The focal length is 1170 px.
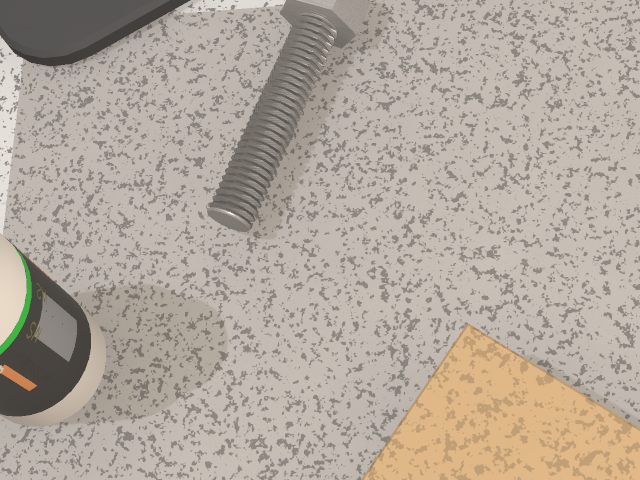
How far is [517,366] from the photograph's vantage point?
318mm

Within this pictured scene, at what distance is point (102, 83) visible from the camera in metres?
0.42

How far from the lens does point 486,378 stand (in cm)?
31.8

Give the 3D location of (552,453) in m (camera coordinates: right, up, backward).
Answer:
(0.061, -0.056, -0.308)

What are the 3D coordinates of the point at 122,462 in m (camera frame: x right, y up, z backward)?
(-0.062, -0.070, -0.367)

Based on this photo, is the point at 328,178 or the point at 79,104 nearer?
the point at 328,178

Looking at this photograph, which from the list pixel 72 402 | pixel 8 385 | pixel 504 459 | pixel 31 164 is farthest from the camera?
pixel 31 164

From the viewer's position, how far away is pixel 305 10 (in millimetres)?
394

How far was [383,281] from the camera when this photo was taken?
376 millimetres

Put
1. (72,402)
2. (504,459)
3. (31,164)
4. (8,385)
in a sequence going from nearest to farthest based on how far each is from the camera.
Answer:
(504,459) < (8,385) < (72,402) < (31,164)

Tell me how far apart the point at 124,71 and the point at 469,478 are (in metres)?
0.20

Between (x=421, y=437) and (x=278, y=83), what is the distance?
133mm

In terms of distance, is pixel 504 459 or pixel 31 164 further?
pixel 31 164

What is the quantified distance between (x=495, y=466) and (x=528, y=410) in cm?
1.8

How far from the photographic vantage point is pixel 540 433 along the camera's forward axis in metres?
0.31

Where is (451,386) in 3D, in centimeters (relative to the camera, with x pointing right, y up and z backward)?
(3.6, -4.0, -31.9)

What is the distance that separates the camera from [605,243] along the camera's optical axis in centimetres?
36.9

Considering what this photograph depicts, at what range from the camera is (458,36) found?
1.325 feet

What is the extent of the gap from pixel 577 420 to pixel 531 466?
1.7 centimetres

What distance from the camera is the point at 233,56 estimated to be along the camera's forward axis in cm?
41.5

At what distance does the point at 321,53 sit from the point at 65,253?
110 millimetres

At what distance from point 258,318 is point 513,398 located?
3.82 inches
